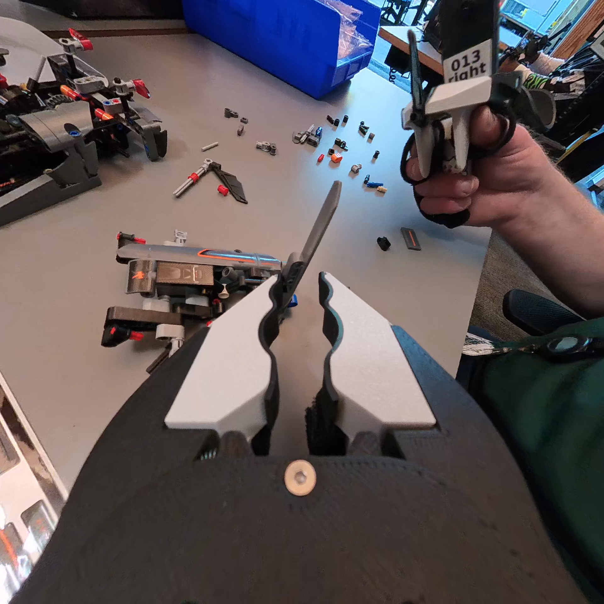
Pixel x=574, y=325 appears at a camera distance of 10.1 inches.
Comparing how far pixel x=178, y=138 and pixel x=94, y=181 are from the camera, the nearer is pixel x=94, y=181.
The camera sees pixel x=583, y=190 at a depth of 116.4 inches.
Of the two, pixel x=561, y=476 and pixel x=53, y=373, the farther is pixel x=561, y=476.
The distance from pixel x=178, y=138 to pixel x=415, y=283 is 11.7 inches.
